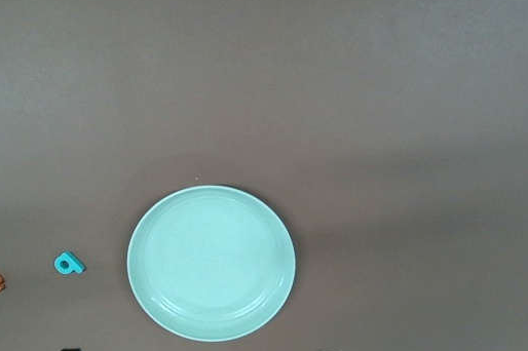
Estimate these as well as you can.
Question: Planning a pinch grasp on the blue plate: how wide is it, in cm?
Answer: 19.8 cm

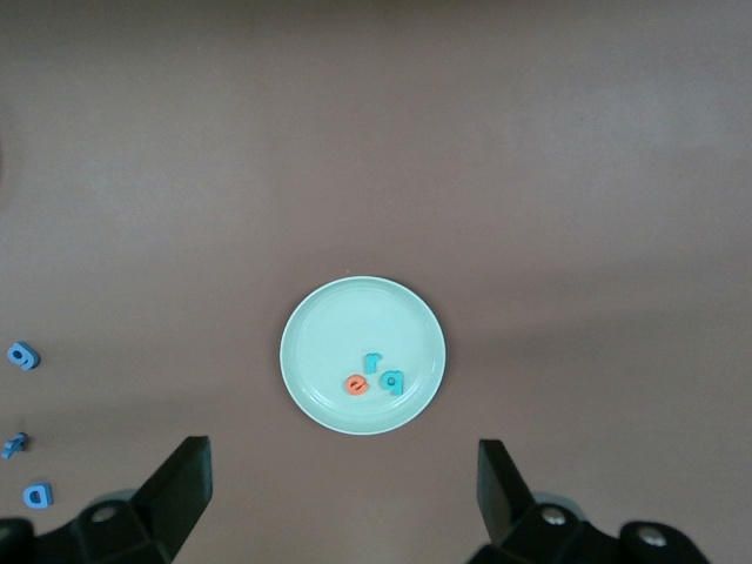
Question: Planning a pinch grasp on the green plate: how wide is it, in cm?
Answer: 19.8 cm

